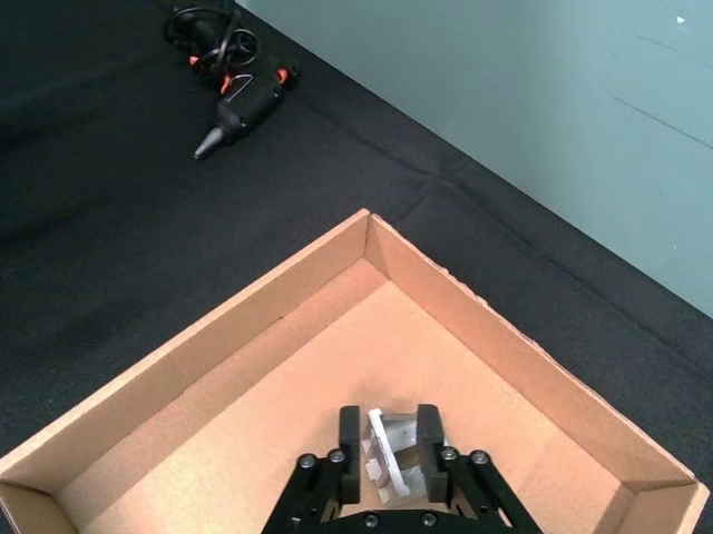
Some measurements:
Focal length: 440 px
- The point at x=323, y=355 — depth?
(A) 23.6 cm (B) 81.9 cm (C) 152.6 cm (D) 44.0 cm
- A
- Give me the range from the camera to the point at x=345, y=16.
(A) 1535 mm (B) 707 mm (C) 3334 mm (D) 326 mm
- B
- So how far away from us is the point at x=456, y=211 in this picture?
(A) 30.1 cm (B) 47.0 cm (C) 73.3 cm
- A
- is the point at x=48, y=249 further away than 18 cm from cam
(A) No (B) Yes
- B
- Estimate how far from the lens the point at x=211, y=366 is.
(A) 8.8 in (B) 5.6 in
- A
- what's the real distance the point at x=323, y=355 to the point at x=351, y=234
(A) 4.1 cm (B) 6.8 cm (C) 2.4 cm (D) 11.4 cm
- B
